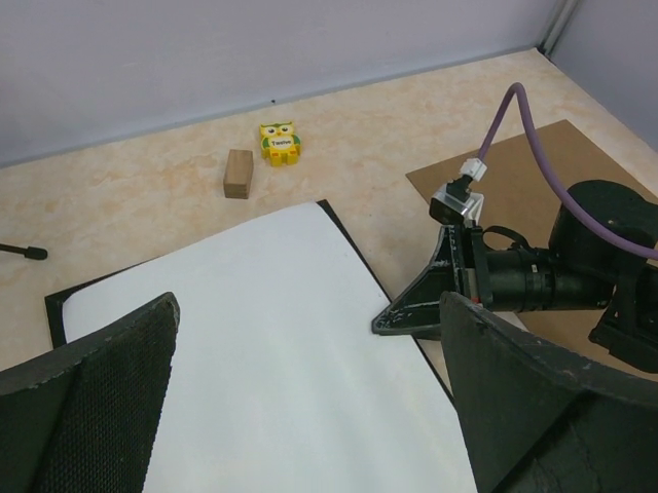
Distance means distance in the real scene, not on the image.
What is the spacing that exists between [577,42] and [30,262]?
94.1 centimetres

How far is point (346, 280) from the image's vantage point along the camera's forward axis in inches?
20.14

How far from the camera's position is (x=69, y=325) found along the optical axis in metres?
0.451

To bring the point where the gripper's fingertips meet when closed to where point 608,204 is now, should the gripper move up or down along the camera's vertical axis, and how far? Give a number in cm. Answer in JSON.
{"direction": "up", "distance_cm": 5.1}

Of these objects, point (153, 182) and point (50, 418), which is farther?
point (153, 182)

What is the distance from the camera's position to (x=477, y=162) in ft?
1.449

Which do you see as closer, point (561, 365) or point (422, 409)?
point (561, 365)

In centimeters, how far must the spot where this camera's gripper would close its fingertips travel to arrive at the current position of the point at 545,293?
31.0

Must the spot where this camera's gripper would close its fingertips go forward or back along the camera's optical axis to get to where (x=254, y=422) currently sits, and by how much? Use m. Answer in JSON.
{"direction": "forward", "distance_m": 0.268}

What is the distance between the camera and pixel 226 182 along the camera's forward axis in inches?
21.52

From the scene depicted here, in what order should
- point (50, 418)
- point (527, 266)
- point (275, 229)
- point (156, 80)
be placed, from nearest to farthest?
1. point (50, 418)
2. point (527, 266)
3. point (275, 229)
4. point (156, 80)

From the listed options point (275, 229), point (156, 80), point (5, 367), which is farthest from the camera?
point (156, 80)

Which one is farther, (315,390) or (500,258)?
(315,390)

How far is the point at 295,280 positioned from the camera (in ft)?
1.662

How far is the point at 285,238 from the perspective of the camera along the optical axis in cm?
53.7

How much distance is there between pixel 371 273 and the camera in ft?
1.710

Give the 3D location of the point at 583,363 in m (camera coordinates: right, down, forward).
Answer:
(0.051, 0.023, 0.090)

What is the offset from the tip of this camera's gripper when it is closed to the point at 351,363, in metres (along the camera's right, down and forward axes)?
(0.029, 0.101, 0.310)

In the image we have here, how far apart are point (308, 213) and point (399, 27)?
35.6 cm

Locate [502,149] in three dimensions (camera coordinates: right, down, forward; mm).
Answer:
(254, -143, 664)

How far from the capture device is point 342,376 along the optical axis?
450mm

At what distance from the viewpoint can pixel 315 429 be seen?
1.372ft

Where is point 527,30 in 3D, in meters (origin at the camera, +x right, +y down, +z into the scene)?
(0.366, -0.399, 0.828)

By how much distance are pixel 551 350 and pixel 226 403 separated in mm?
382

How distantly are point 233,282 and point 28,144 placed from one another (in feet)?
1.181

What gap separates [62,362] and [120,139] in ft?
2.015

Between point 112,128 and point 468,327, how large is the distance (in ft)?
2.073
